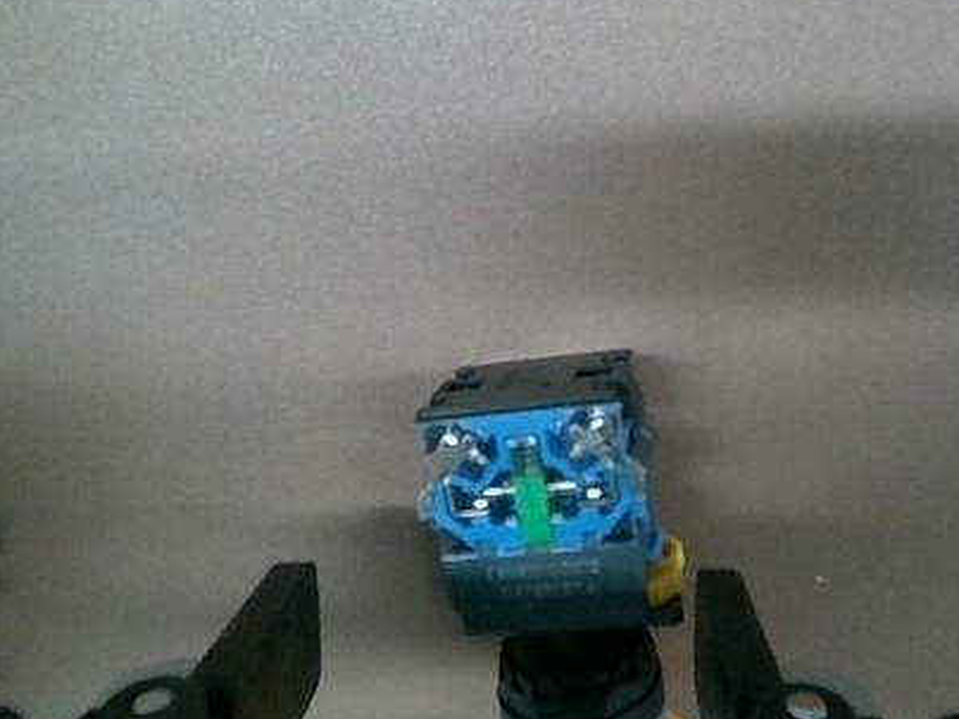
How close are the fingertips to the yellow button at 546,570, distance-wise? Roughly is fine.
0.03m
